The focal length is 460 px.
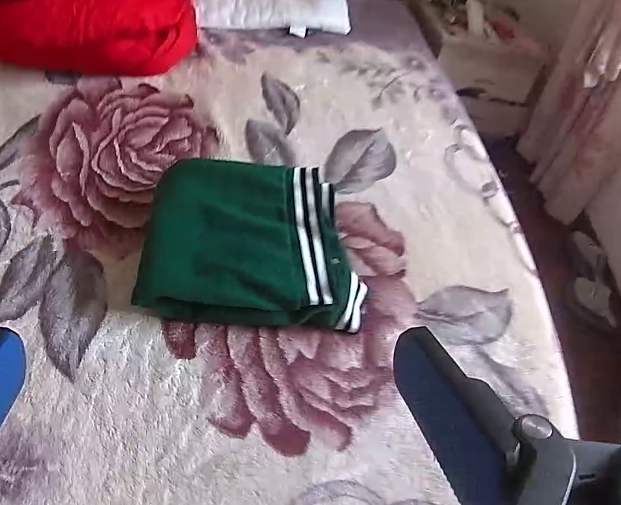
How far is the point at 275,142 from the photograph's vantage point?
3.123 feet

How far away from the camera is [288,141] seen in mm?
962

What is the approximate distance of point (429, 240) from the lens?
0.867 m

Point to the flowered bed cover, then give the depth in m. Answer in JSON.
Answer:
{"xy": [175, 444], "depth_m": 0.558}

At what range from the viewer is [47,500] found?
46.8 centimetres

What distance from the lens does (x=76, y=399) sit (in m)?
0.558

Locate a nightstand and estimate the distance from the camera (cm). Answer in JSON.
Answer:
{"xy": [483, 49], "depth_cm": 147.2}

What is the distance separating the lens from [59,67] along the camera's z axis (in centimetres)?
93.9

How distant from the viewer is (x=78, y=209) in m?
0.754

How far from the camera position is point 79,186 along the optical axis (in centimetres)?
78.4

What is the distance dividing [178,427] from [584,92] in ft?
5.237

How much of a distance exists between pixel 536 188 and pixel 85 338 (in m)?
1.733

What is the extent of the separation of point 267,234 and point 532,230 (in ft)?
4.154

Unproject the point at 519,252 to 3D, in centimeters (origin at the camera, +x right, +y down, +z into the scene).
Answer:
(44.2, 1.1, 89.1)

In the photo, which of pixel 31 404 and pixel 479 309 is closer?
pixel 31 404

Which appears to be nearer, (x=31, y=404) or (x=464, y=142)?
(x=31, y=404)

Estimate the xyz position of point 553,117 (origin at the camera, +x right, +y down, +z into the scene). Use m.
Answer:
(0.991, -0.484, 1.577)

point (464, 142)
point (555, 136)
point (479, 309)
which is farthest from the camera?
point (555, 136)

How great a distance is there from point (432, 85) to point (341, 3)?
393 mm
